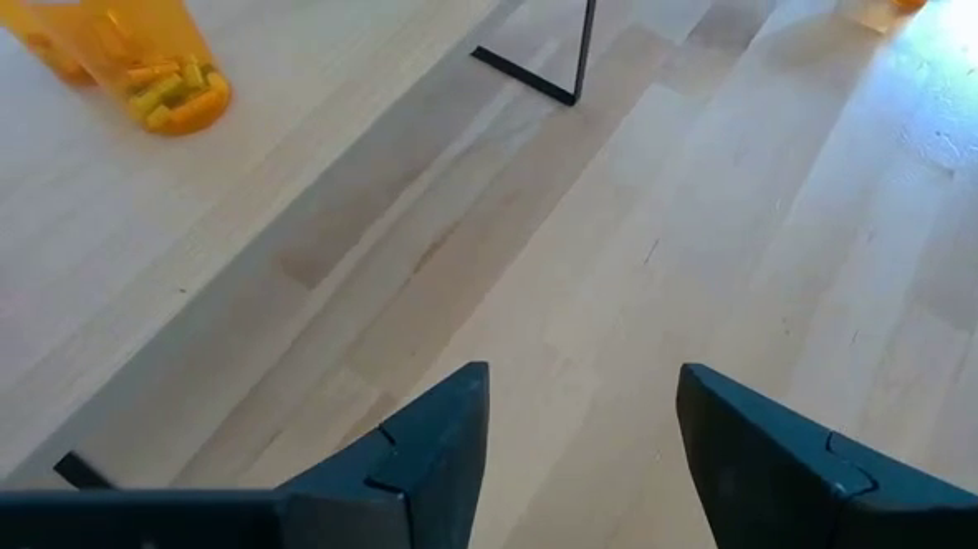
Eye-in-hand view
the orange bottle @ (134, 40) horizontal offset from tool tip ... 0.158 m left
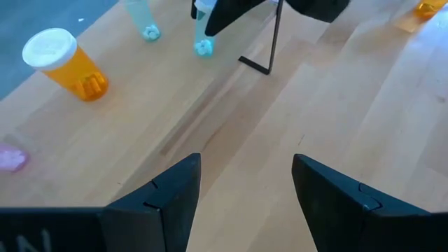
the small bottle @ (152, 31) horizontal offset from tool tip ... 0.101 m left
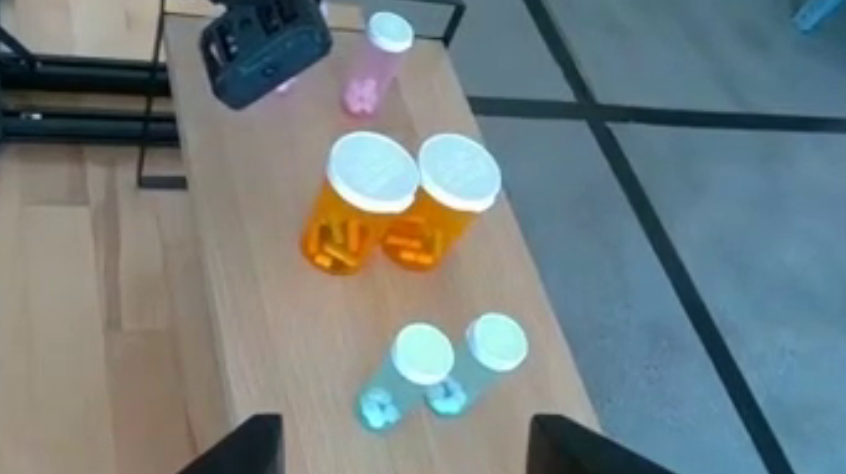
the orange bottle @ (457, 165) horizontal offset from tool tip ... 0.059 m right
